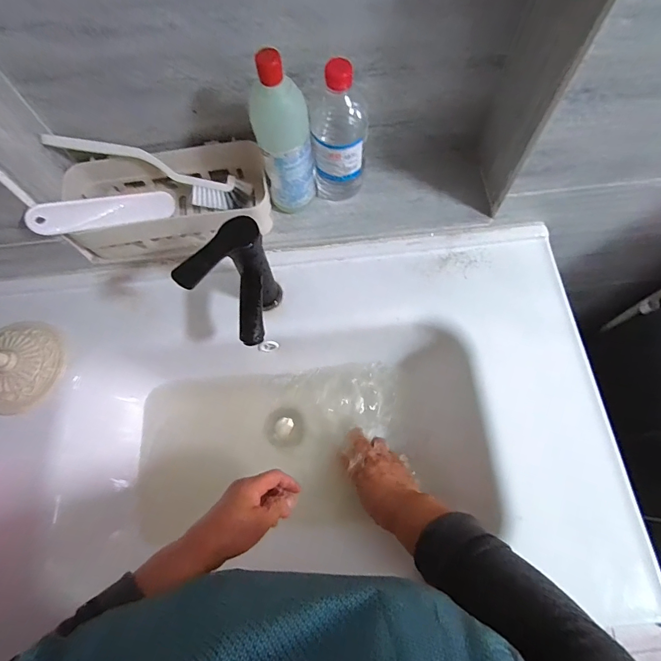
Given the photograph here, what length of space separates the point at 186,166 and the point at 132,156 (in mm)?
69

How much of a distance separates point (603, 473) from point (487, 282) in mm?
273

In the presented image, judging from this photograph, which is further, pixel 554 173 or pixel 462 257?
pixel 462 257

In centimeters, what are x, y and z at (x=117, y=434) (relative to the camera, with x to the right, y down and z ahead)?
(-30.4, 14.9, 55.7)

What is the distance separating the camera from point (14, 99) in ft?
1.451

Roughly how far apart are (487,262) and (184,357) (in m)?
0.468

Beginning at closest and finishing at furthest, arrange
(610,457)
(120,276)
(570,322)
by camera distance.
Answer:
1. (610,457)
2. (570,322)
3. (120,276)

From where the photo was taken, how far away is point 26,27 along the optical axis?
1.271 ft

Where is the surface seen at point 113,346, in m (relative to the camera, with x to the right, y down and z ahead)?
(-0.309, 0.023, 0.556)

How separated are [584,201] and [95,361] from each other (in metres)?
0.700

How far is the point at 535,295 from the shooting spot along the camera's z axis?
1.748 ft

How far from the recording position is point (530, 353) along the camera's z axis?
1.765ft

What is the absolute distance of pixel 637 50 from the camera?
33.2 cm

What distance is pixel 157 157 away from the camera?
524mm

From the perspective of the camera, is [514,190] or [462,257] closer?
[514,190]

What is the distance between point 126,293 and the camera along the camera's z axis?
1.846ft

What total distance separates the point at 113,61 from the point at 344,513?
59.5cm

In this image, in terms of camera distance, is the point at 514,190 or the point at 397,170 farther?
the point at 397,170

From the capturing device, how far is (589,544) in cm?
46.2

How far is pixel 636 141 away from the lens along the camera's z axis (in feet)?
1.408

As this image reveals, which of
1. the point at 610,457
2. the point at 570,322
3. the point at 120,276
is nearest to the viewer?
the point at 610,457

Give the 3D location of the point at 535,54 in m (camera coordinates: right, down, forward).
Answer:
(0.209, -0.281, 0.399)

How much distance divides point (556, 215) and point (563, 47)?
0.747ft
